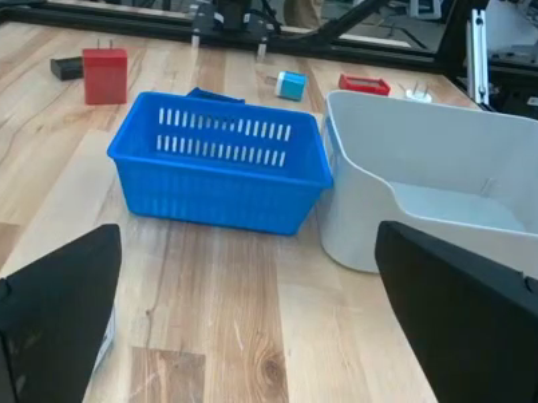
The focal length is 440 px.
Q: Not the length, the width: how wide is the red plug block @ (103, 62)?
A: Maybe 4.4 centimeters.
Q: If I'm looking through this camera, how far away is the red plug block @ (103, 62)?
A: 46.0 centimeters.
